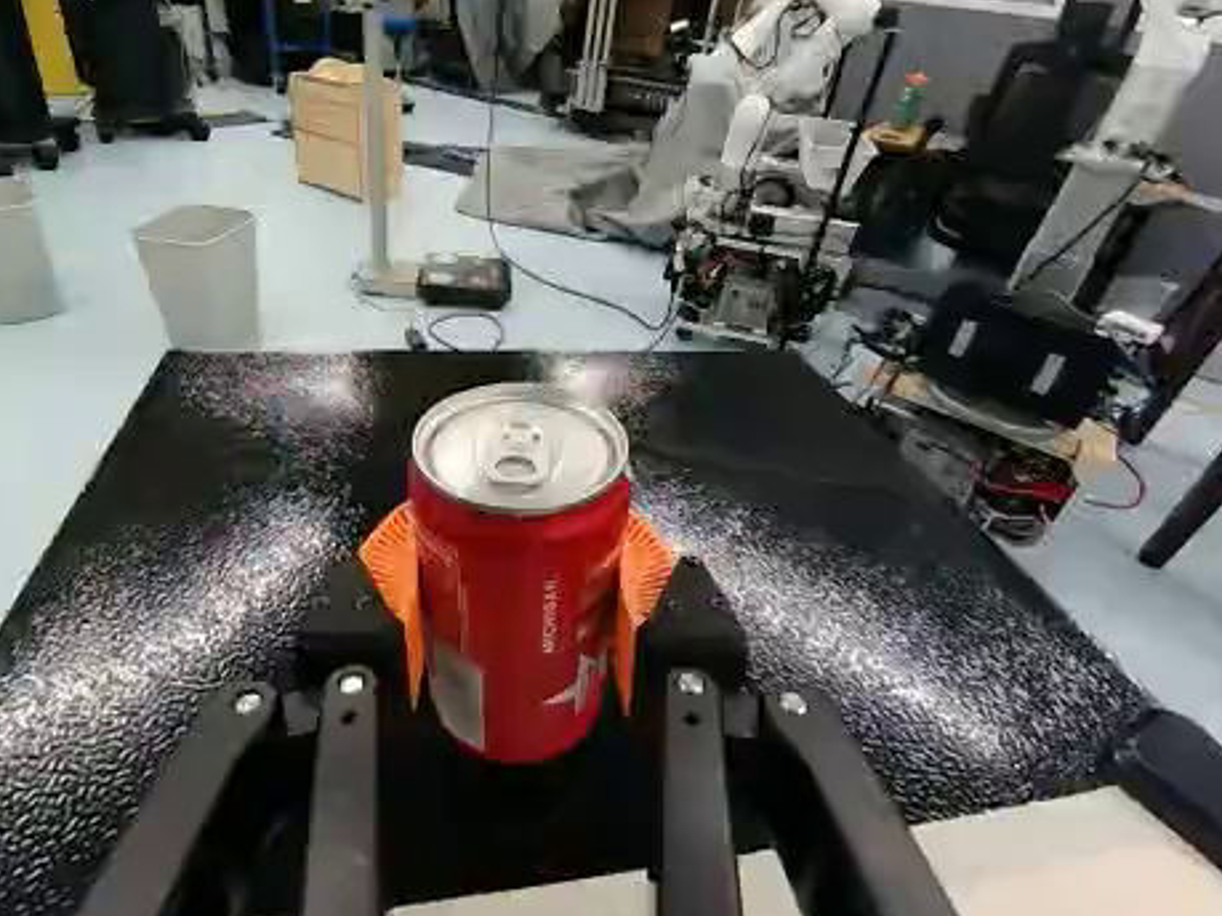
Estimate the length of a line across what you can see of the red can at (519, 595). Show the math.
Physical span: about 11.7 cm
Opposite edges: (519, 384), (519, 760)
Span in the image = 760 - 384 = 376 px
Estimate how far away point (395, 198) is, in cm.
349.1
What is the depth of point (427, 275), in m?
2.408
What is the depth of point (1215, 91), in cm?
224.2
